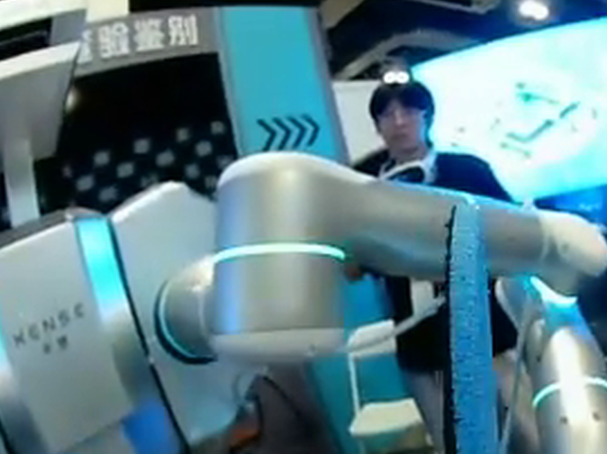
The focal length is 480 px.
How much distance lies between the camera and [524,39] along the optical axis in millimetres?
1571

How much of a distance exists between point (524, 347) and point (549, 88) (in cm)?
134.6

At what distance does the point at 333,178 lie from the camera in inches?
16.59

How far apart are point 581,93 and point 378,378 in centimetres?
165.7

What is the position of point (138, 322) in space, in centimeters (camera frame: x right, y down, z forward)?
(-22.2, 10.6, 58.8)

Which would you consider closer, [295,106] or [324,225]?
[324,225]

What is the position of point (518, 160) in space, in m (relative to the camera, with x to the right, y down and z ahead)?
(0.780, -0.275, 1.649)

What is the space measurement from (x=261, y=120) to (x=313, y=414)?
1.64 meters

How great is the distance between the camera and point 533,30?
154.8 centimetres

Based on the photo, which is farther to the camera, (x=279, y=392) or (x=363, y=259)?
(x=279, y=392)

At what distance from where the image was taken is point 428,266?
1.573 feet

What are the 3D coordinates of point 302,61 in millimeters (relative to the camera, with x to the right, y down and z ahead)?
(-76, -1010, 2822)

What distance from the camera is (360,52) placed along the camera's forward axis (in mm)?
3442

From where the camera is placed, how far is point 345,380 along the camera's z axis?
252.4 cm

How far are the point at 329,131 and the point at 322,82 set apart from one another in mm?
327

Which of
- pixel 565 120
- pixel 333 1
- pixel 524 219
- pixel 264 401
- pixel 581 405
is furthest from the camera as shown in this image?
pixel 333 1

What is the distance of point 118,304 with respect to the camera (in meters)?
0.53

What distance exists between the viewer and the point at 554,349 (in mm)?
492

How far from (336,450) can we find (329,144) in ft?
5.78

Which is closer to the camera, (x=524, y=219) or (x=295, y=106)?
(x=524, y=219)

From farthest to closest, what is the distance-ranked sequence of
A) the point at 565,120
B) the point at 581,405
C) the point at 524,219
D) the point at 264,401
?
the point at 264,401 > the point at 565,120 > the point at 524,219 > the point at 581,405

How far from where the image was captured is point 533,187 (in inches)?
63.96

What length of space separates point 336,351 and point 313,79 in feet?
8.70
